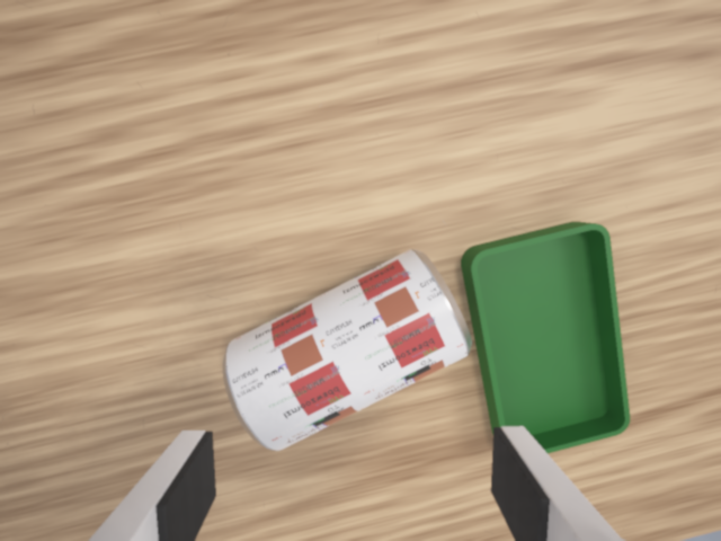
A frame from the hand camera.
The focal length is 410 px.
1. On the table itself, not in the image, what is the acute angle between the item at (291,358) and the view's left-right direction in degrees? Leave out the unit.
27
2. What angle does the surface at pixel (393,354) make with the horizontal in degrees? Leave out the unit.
3
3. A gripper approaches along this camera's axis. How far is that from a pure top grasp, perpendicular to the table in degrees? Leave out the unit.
11
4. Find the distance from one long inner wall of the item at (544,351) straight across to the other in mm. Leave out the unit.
79
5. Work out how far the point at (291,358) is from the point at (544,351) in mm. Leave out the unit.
173
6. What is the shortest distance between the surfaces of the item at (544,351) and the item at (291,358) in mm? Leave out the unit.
15
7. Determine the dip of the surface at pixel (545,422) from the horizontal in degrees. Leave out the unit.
0
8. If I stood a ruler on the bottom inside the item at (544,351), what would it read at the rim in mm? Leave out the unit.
17
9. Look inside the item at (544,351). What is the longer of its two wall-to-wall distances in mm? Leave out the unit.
135
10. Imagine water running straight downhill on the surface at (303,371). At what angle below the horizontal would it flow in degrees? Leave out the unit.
19
